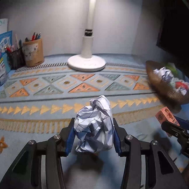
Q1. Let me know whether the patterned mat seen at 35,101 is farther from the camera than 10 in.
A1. no

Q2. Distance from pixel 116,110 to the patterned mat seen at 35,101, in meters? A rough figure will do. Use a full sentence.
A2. In the real scene, the patterned mat seen at 35,101 and pixel 116,110 are separated by 0.20 m, point to point.

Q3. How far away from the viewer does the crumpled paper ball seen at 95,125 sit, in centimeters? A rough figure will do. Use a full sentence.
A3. The crumpled paper ball seen at 95,125 is at a depth of 9 cm.

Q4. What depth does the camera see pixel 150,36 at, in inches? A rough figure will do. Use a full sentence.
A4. Pixel 150,36 sits 15 in from the camera.

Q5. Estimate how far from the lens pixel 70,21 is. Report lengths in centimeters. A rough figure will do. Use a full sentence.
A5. Relative to the camera, pixel 70,21 sits at a depth of 30 cm.

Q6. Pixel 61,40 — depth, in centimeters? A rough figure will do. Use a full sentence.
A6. The range from the camera to pixel 61,40 is 36 cm.

